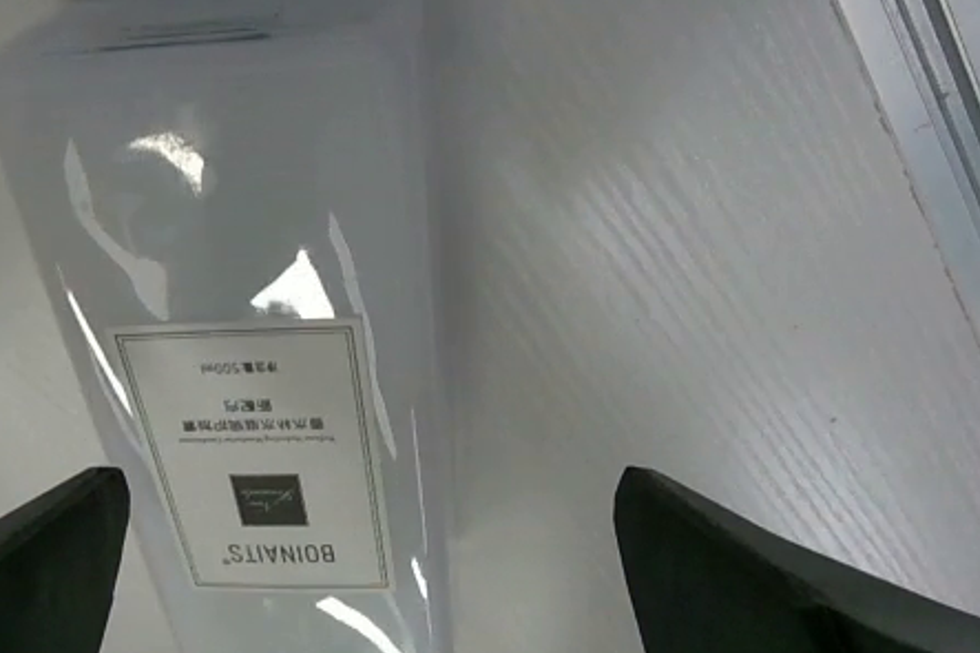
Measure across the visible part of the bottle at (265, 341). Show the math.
Physical size ≈ 6.9 cm
Edge pixels: (71, 354), (436, 330)
Apparent size = √((436 - 71)² + (354 - 330)²) = 366 px
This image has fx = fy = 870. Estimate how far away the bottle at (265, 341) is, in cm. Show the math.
Distance = focal length × physical size / apparent size = 870 × 6.9 / 366 = 16.4 cm
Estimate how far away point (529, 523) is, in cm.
24.6
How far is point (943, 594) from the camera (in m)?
0.250
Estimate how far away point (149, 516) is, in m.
0.190
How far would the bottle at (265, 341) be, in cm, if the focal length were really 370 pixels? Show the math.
Distance = focal length × physical size / apparent size = 370 × 6.9 / 366 = 7.0 cm
